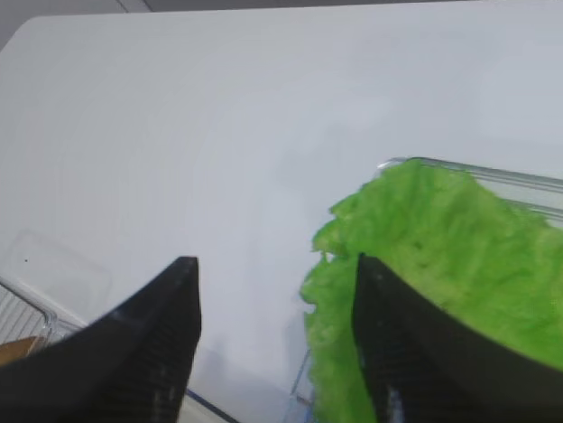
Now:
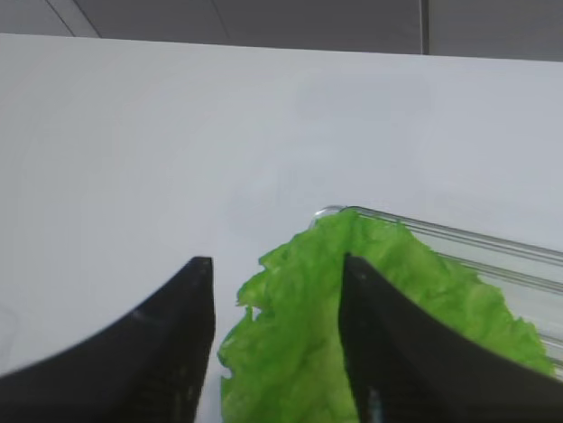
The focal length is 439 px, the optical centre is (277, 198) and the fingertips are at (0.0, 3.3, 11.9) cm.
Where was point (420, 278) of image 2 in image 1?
[487, 224]
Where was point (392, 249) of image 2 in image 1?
[457, 197]
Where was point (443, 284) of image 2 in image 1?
[510, 229]
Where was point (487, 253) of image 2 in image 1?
[557, 197]
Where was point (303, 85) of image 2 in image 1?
[360, 41]
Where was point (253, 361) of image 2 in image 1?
[334, 296]
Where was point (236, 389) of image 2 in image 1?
[320, 321]
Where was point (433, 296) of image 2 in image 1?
[500, 240]
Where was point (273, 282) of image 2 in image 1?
[345, 229]
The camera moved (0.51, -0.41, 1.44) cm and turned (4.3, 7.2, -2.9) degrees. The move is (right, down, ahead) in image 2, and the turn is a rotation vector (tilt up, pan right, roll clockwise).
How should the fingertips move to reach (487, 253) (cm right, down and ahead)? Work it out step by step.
In image 1: (557, 197)
Lens distortion: small
Corrected for the turn = (557, 197) rotated by (-4.3, -7.2, 2.9) degrees = (485, 241)
Parallax in y = 241 − 253 = -12 px
Pixels from centre = 241 − 198 = 43 px
Depth = (focal length × move down − pixels from centre × move ahead) / parallax = (439 × (-0.41) − 43 × 1.44) / (-12) = (-179.99 − 61.92) / (-12) = -241.91 / (-12) = 20.2 cm
Right of the camera = (x − centre x) × depth / focal length = (487 − 277) × 20.2 / 439 = 9.7 cm
Down from the camera = (y − centre y) × depth / focal length = (253 − 198) × 20.2 / 439 = 2.5 cm
Offset = (right, down, depth) − fingertips = (9.7, 2.5, 20.2) − (0.0, 3.3, 11.9) = (9.7, -0.8, 8.3) cm
If I closed now, would that point be between the fingertips? no
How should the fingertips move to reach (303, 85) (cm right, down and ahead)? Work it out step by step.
In image 1: (360, 41)
Lens distortion: small
Corrected for the turn = (360, 41) rotated by (-4.3, -7.2, 2.9) degrees = (309, 82)
Parallax in x = 309 − 303 = 6 px, too small to triangulate
Depth ≈ 34.7 cm
Right of the camera = (x − centre x) × depth / focal length = (303 − 277) × 34.7 / 439 = 2.1 cm
Down from the camera = (y − centre y) × depth / focal length = (85 − 198) × 34.7 / 439 = -8.9 cm
Offset = (right, down, depth) − fingertips = (2.1, -8.9, 34.7) − (0.0, 3.3, 11.9) = (2.1, -12.2, 22.8) cm
If I closed now, would that point be between the fingertips? no
